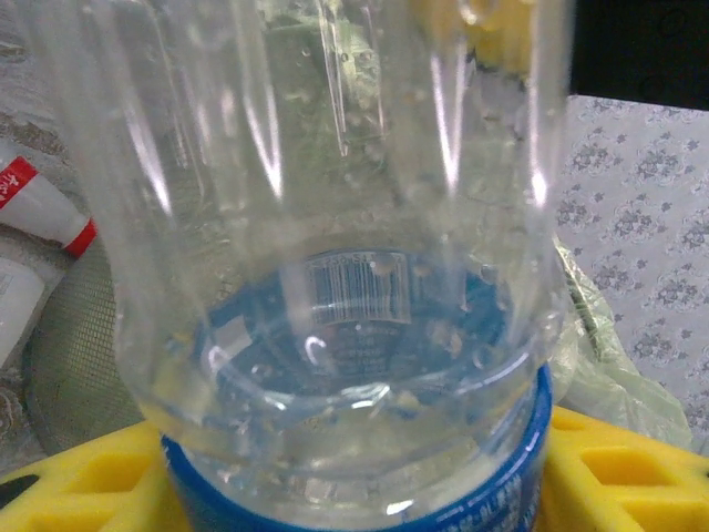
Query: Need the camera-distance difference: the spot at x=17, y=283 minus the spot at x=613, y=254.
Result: -0.407 meters
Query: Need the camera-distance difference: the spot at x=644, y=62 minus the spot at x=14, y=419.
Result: -0.136 meters
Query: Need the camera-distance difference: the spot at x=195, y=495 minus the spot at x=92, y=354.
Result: -0.185 meters
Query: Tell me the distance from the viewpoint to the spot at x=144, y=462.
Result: 0.065 meters
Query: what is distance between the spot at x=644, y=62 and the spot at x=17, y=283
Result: 0.287 meters
